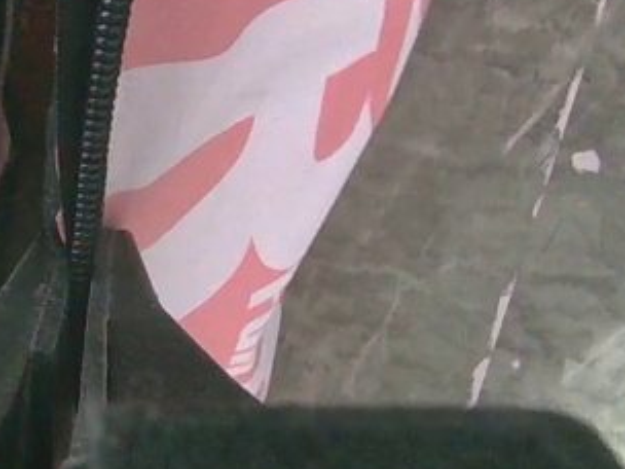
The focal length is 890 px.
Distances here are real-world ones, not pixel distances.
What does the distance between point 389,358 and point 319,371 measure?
3.2 cm

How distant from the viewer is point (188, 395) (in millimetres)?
81

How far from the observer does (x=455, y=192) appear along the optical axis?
0.276 m

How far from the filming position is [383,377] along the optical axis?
1.000ft

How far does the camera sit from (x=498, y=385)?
278 millimetres

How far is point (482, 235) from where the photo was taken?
272mm

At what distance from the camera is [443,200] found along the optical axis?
0.917 feet

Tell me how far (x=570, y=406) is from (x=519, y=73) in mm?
90

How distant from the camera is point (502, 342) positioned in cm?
27.4

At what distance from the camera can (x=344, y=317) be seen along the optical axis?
313 millimetres

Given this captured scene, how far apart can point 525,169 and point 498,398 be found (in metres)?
0.067

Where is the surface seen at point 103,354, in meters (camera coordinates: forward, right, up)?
(0.088, -0.021, -0.012)

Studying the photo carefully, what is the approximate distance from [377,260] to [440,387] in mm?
42

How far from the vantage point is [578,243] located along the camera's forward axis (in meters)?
0.254

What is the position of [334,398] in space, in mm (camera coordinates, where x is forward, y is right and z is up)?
(321, 6, -55)

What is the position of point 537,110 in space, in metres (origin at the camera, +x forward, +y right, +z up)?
(0.255, 0.059, 0.034)
